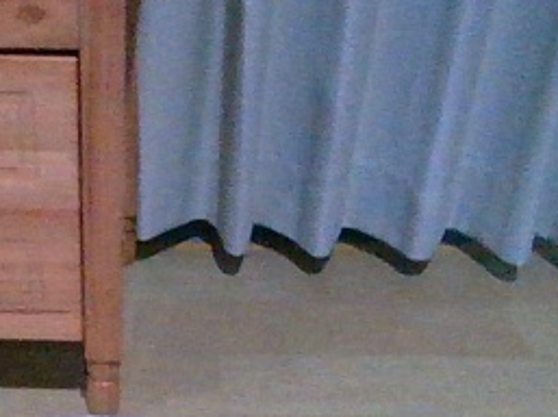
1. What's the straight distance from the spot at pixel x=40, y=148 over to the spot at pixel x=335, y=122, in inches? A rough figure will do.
Around 16 in.
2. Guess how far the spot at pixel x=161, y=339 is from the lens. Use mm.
Around 1128 mm.
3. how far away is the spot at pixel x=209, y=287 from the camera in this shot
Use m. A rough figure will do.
Around 1.25 m.
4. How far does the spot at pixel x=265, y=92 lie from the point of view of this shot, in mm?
Around 1096 mm.
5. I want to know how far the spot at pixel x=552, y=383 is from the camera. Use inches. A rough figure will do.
Around 44 in.
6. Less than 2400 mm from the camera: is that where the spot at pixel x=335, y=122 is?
Yes.
